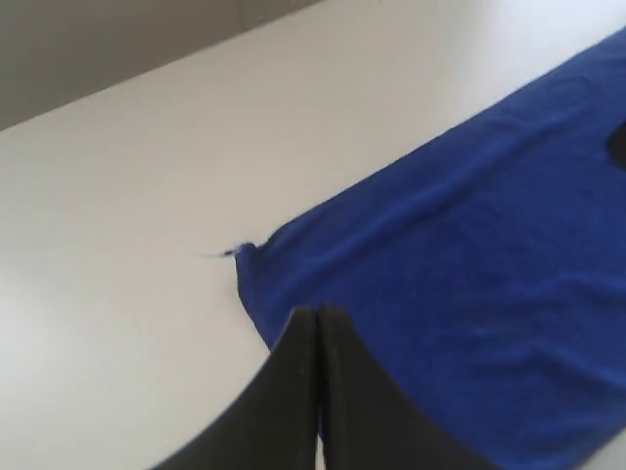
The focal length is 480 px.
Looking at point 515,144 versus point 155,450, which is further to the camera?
point 515,144

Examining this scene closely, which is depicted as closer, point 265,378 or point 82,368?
point 265,378

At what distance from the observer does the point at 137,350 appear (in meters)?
0.403

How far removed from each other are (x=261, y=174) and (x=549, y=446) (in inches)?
13.11

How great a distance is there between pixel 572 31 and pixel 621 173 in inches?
8.12

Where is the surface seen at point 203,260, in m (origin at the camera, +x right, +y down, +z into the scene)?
(-0.099, 0.044, 0.444)

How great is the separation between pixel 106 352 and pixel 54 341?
0.050m

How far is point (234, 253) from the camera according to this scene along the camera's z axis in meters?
0.445

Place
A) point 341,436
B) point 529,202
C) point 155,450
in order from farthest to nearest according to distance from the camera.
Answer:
point 529,202 → point 155,450 → point 341,436

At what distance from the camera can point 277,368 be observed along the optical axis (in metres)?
0.086

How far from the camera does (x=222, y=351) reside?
396mm

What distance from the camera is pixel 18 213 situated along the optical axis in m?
0.498

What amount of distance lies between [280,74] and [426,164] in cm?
21.6

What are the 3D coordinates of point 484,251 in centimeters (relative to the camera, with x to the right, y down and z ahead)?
(14.9, 3.3, 41.7)

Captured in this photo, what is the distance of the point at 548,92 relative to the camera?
0.506m

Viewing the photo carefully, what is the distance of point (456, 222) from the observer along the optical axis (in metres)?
0.434

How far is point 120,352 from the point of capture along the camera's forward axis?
40.4cm
